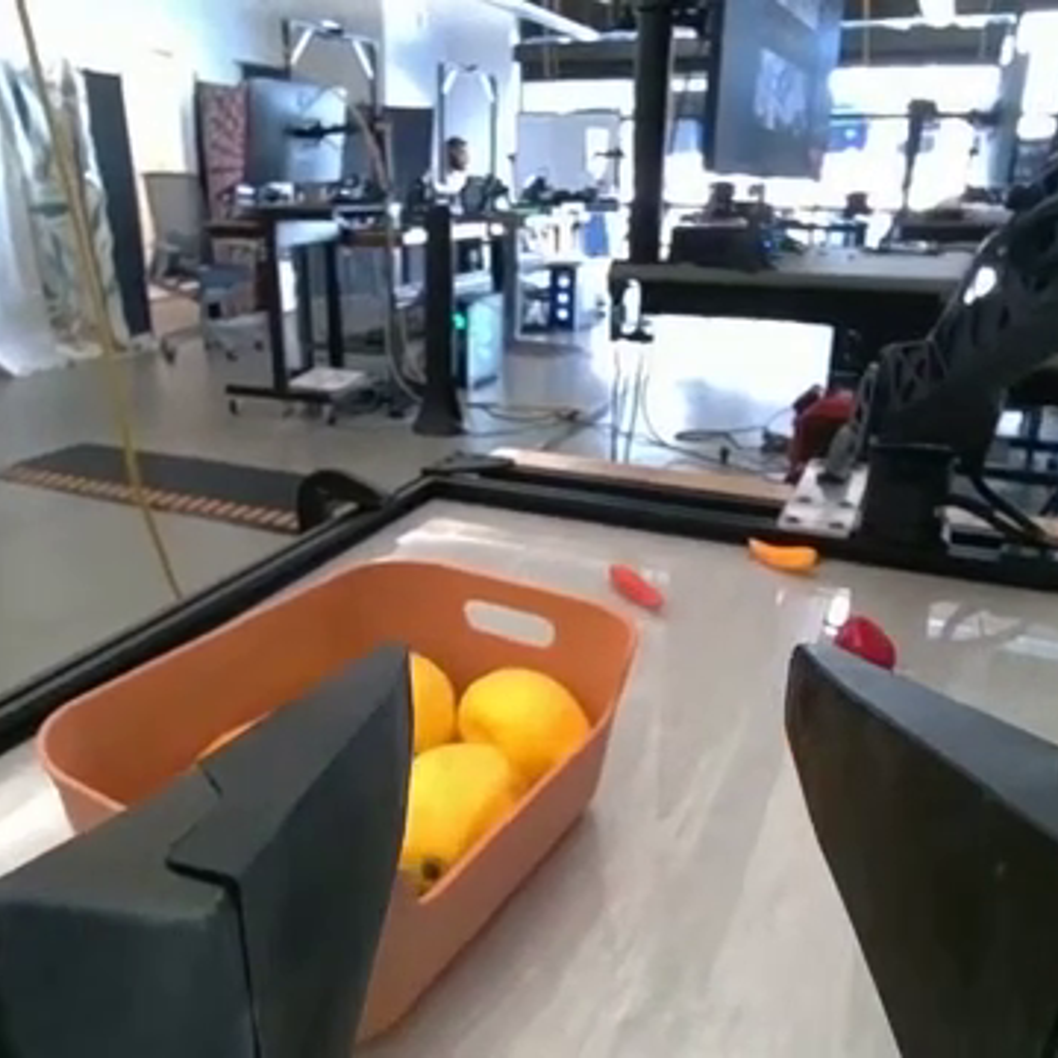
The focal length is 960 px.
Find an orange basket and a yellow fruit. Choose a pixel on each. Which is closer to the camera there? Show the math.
Orange basket: at (480, 621), depth ~ 44.8 cm
Yellow fruit: at (518, 715), depth ~ 38.4 cm
Depths: 38.4 < 44.8
Answer: yellow fruit
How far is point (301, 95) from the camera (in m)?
4.284
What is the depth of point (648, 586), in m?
0.607
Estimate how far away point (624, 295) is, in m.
1.355
